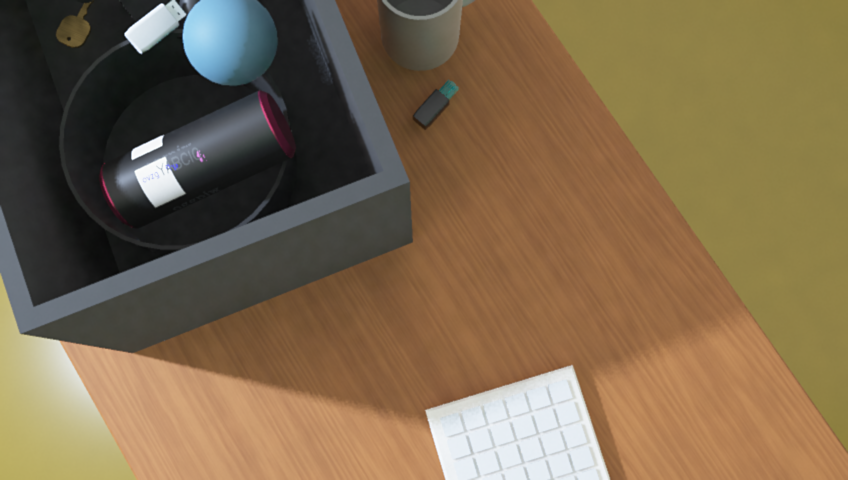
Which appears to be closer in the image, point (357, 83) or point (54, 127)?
point (357, 83)

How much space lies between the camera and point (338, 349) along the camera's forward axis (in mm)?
773

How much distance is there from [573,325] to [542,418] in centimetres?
8.6

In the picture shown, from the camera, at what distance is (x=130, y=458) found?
756mm

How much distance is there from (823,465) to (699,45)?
1080mm

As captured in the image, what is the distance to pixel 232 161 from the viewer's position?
630mm

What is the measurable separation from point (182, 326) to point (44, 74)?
0.261 metres

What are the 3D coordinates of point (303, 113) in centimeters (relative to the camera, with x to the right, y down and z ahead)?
(-10.9, -11.4, 80.8)

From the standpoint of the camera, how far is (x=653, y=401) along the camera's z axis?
2.512ft

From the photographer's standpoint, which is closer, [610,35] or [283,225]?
[283,225]

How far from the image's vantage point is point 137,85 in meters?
0.747

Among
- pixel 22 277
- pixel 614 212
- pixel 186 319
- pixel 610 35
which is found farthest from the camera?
pixel 610 35

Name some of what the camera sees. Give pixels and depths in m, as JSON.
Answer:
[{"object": "key", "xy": [75, 29], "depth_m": 0.818}, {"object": "plug", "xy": [155, 26], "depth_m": 0.670}]

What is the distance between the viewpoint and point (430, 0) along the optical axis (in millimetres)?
826

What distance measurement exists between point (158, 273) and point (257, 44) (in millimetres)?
178

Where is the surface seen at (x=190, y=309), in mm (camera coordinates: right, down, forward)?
(-179, 53, 689)

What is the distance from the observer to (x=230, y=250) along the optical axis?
1.854ft

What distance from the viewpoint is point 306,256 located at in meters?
0.669
